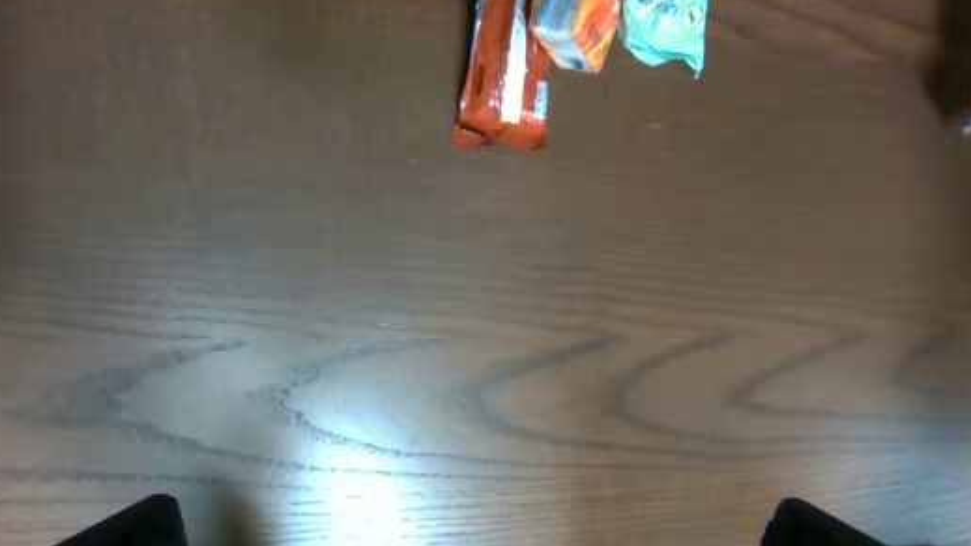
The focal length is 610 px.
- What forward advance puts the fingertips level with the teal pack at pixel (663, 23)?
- 0.263 metres
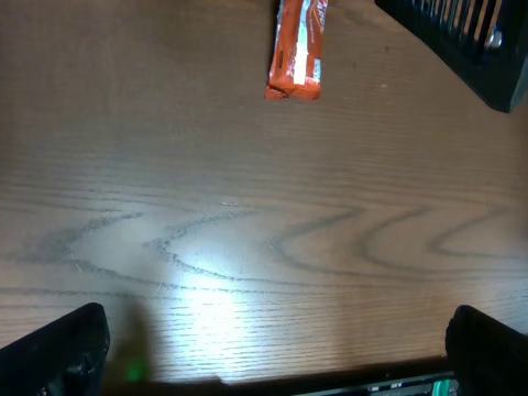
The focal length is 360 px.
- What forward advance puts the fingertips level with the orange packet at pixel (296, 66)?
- 0.255 metres
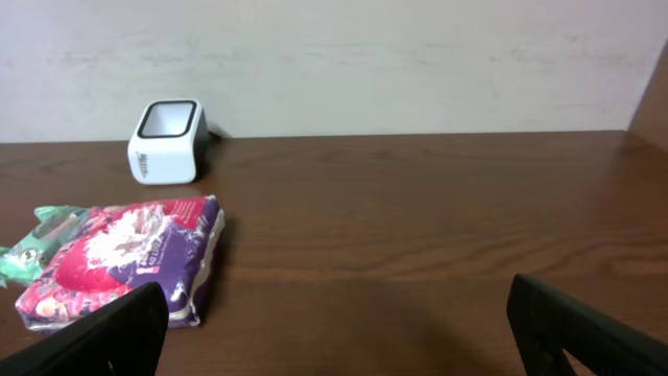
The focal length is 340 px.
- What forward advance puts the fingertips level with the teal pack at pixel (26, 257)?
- 0.162 metres
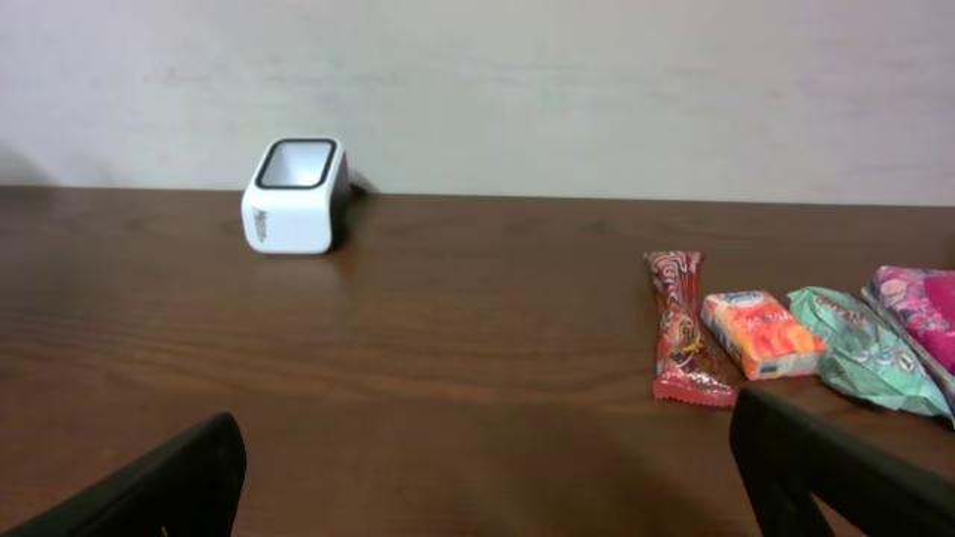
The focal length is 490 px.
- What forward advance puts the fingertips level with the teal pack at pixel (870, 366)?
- 0.177 metres
